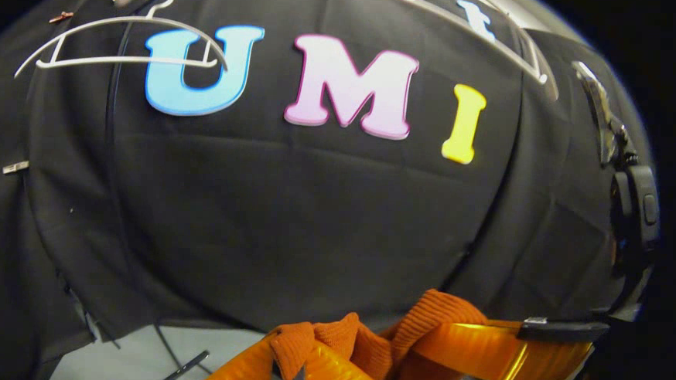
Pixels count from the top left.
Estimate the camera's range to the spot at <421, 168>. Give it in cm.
Roughly 72.6 centimeters from the viewpoint.
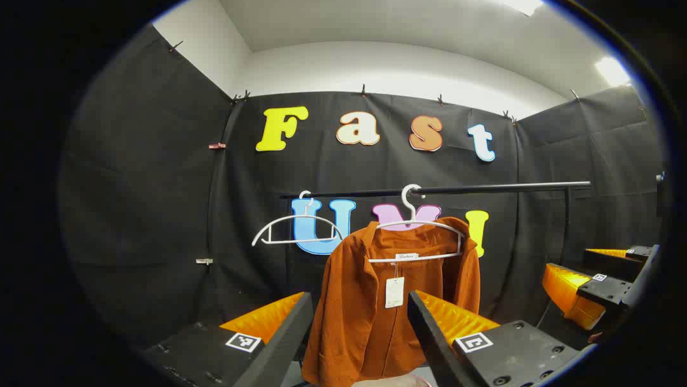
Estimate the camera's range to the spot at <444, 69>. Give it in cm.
Roughly 115.3 centimeters from the viewpoint.
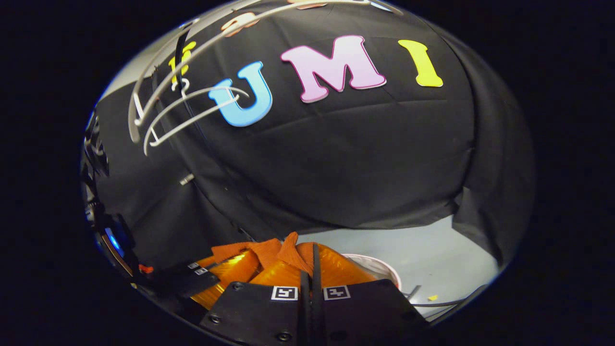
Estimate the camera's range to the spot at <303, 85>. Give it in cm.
Roughly 46.6 centimeters from the viewpoint.
